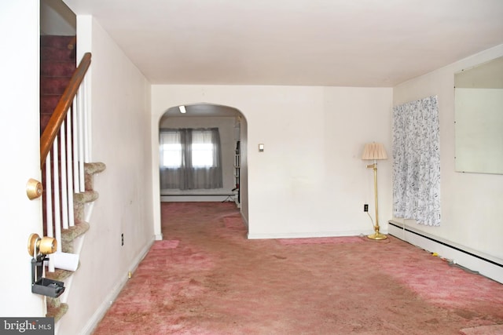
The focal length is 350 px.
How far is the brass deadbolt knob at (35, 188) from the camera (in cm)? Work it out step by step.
Opposite edges: (32, 178), (32, 200)
Actual span: about 5.7 cm
Span in pixels = 200 - 178 = 22 px
Distance = focal length * actual span / span in pixels = 350 * 5.7 / 22 = 90.7 cm
